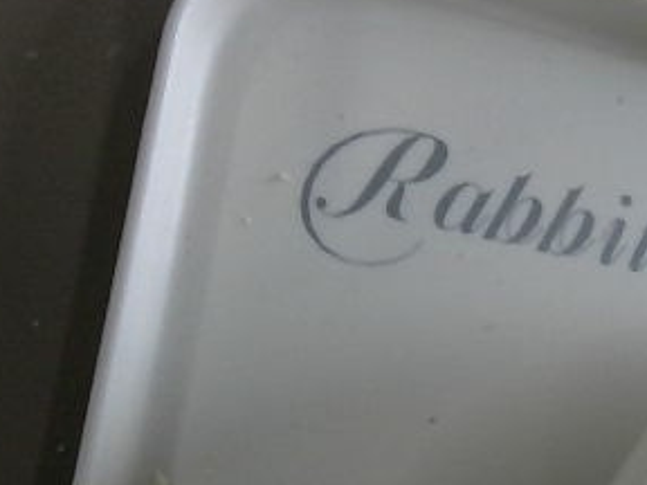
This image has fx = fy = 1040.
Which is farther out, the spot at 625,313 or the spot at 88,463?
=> The spot at 625,313
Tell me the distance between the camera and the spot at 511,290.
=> About 0.204 m
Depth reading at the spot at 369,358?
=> About 0.195 m
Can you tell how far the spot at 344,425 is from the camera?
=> About 0.192 m
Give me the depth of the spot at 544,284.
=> About 0.205 m
